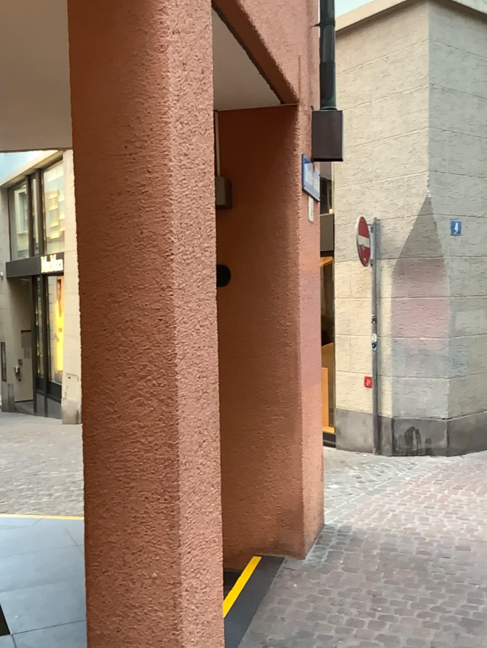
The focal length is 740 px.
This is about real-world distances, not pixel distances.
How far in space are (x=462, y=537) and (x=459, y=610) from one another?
1337mm

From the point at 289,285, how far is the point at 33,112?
5.99 ft

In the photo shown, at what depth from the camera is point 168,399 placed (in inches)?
84.6

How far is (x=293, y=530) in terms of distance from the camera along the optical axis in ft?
14.8

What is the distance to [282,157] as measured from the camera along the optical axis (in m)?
4.35

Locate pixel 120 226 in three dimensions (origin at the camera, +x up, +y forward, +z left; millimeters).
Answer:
(270, 2040, 342)

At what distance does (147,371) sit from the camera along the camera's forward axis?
2.10 m

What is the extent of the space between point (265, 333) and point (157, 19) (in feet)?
8.40

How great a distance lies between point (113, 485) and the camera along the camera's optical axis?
209 centimetres

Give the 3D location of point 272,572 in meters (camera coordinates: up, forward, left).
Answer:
(-1.42, 4.20, -0.16)

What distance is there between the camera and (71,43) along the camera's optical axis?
6.78 feet

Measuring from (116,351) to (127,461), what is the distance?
1.03 ft

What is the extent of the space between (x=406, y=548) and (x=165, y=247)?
10.9 feet

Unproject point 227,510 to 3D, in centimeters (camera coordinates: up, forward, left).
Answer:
(-117, 464, 10)

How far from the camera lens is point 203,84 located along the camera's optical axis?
7.43 ft

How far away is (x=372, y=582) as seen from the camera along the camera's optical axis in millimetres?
4081

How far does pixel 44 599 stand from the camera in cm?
410

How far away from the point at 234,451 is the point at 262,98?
2110 millimetres
